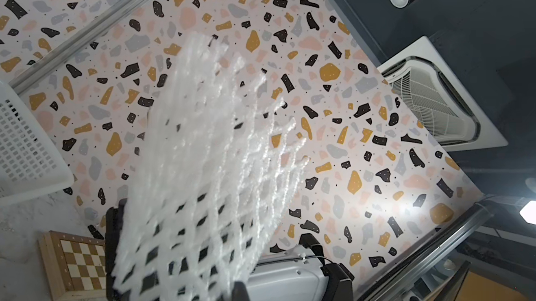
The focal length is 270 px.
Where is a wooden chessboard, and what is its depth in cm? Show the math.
Position in the image: (74, 256)
Edge pixels: (70, 234), (76, 298)
Span in pixels = √((76 - 70)² + (298 - 234)²) = 64 px
Real span ≈ 12.3 cm
Distance from the camera = focal length · real span / span in pixels = 270 · 12.3 / 64 = 51.9 cm
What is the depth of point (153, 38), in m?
0.803
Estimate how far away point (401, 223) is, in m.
0.781
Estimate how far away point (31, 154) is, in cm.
55.3
